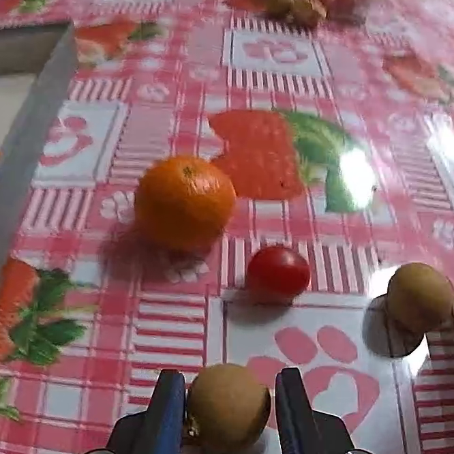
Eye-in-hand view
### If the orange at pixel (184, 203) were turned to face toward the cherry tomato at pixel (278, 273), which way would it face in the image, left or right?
right

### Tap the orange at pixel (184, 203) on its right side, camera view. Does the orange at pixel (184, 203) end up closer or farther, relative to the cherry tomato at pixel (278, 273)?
farther

